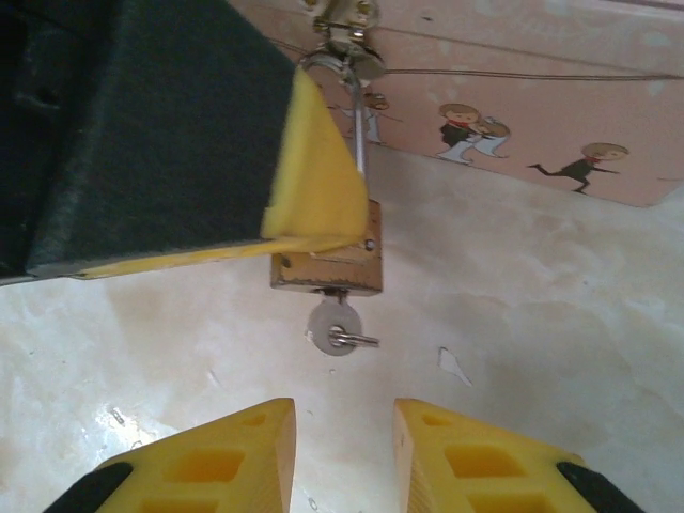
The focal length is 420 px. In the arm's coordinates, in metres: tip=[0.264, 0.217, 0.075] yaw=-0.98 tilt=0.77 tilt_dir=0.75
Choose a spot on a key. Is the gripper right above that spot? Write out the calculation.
Key: pixel (335, 328)
Going straight down, the gripper lands at: (370, 409)
Error right in the image ~ -0.004 m
Error up in the image ~ 0.022 m
Image right, in the arm's axes = (cos(yaw), sin(yaw)) = (cos(-0.98), sin(-0.98)) = (0.557, -0.830)
Image up, in the arm's axes = (-sin(yaw), cos(yaw)) = (0.830, 0.557)
Move = error right * image right + error up * image up = -0.004 * (0.557, -0.830) + 0.022 * (0.830, 0.557) = (0.016, 0.016) m
Target = tip + move = (0.264, 0.217) + (0.016, 0.016) = (0.280, 0.233) m
Distance to move = sqrt(0.016**2 + 0.016**2) = 0.023 m
Lined up (within 0.02 m)? 0.023 >= 0.02, so no
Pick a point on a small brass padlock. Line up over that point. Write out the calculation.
Small brass padlock: pixel (326, 262)
Going straight down, the gripper lands at: (370, 409)
Error right in the image ~ -0.004 m
Error up in the image ~ 0.037 m
Image right, in the arm's axes = (cos(yaw), sin(yaw)) = (cos(-0.98), sin(-0.98)) = (0.557, -0.830)
Image up, in the arm's axes = (-sin(yaw), cos(yaw)) = (0.830, 0.557)
Move = error right * image right + error up * image up = -0.004 * (0.557, -0.830) + 0.037 * (0.830, 0.557) = (0.028, 0.024) m
Target = tip + move = (0.264, 0.217) + (0.028, 0.024) = (0.292, 0.241) m
Distance to move = sqrt(0.028**2 + 0.024**2) = 0.037 m
Lined up already (within 0.02 m)? 0.037 >= 0.02, so no
